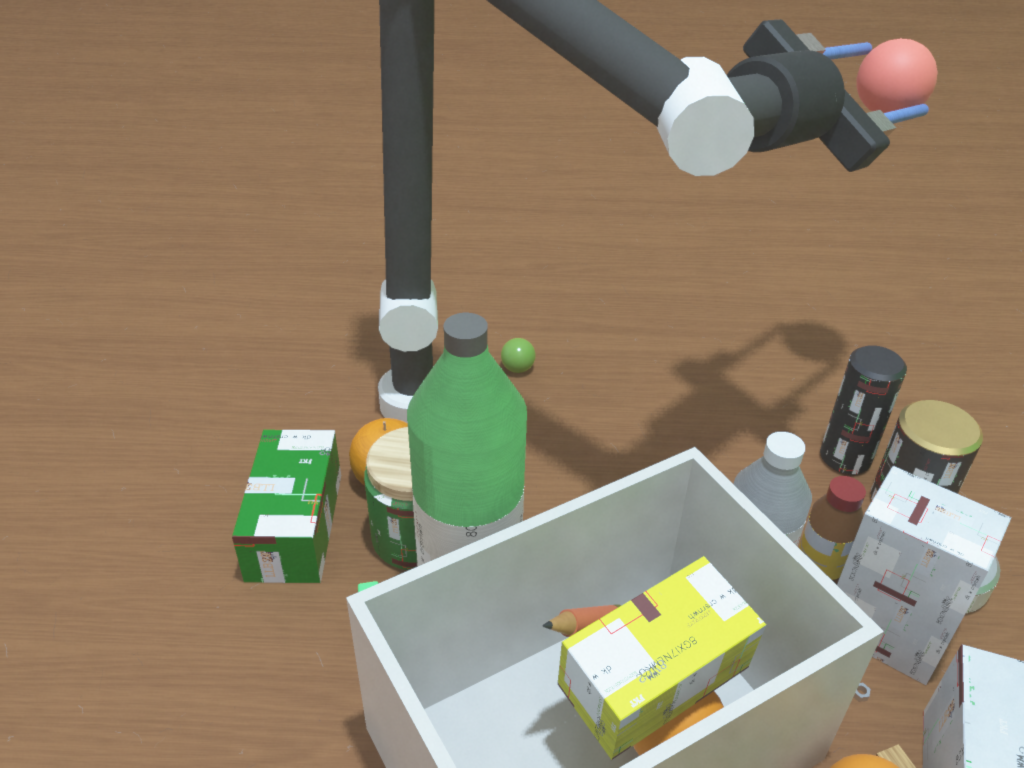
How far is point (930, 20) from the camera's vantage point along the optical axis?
1.996 metres

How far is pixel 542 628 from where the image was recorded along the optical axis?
78.5 centimetres

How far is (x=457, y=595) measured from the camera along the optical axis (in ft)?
2.274

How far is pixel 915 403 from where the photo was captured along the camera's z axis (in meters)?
0.897

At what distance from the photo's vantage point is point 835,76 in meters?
0.705

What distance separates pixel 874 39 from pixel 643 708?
1.699m

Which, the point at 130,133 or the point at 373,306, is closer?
the point at 373,306

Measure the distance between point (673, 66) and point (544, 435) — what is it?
0.470m

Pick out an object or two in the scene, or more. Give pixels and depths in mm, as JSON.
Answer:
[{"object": "ball", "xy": [896, 76], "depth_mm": 814}]

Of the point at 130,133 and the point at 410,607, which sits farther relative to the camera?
the point at 130,133

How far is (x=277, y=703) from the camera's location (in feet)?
2.521

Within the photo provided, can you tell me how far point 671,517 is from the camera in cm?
78.8

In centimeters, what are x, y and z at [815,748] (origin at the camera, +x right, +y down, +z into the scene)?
(22.7, 27.3, 71.0)

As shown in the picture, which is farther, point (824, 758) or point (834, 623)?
point (824, 758)

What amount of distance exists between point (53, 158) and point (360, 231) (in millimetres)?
536

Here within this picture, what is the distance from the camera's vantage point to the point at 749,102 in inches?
25.49

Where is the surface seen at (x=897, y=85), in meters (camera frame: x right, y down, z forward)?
(0.332, -0.257, 0.816)

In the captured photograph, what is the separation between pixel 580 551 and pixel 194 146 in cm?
106.8
